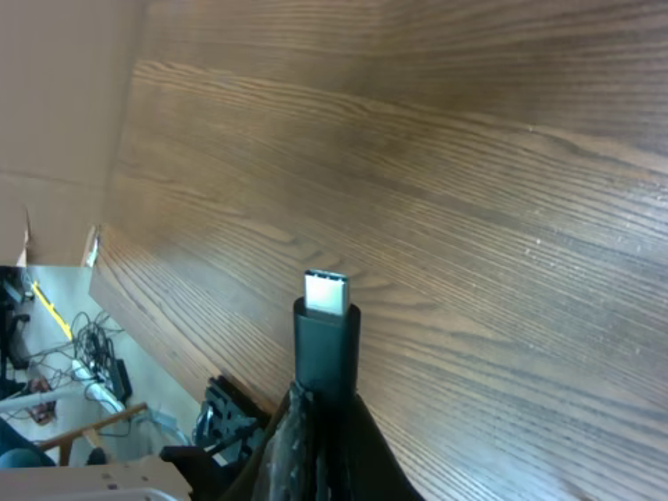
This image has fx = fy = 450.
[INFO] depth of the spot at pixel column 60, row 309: 238 cm
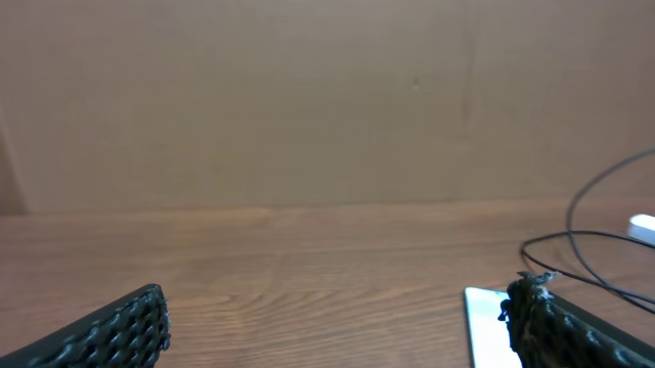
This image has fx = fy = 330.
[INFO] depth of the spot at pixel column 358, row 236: 54 cm
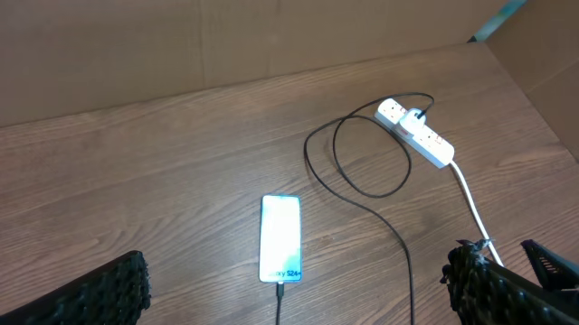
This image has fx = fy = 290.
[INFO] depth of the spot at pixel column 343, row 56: 74 cm
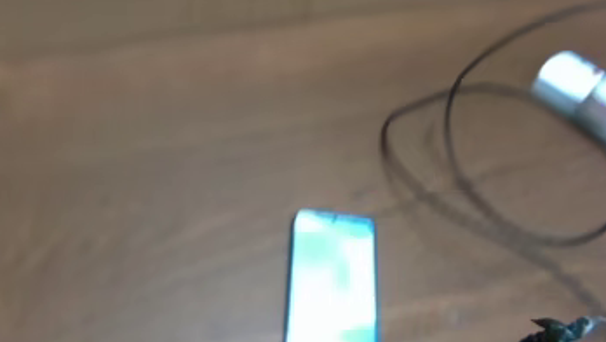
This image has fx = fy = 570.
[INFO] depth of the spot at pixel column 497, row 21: 77 cm
